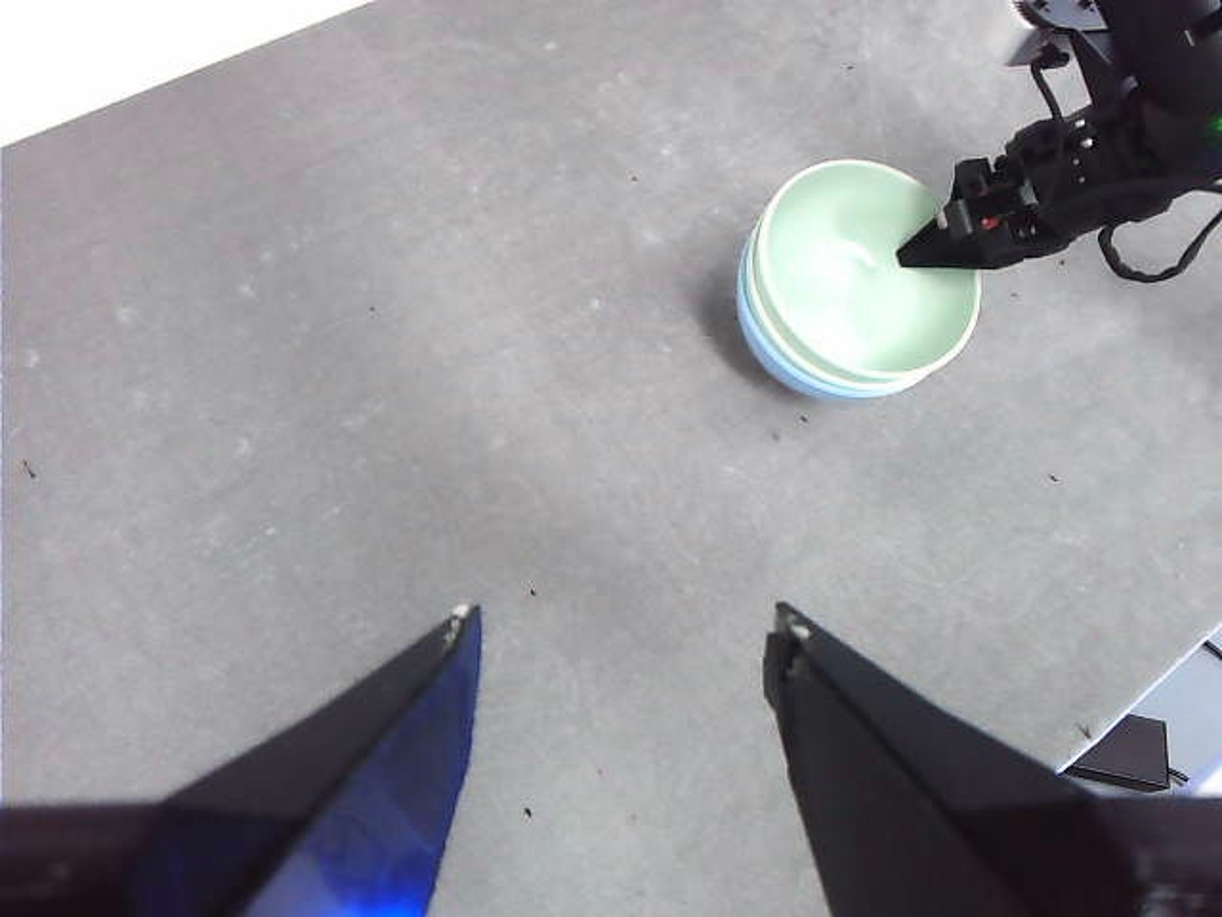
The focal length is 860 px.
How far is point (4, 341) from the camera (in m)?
0.59
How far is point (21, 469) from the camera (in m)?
0.55
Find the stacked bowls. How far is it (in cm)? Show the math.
Position in the image: (856, 283)
Edge pixels: (790, 180), (906, 386)
Apparent span = √((906 - 790)² + (386 - 180)²) = 236 px
Actual span ≈ 14.6 cm
Depth = focal length × actual span / apparent span = 860 × 14.6 / 236 = 53.2 cm
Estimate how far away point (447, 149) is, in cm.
68.6
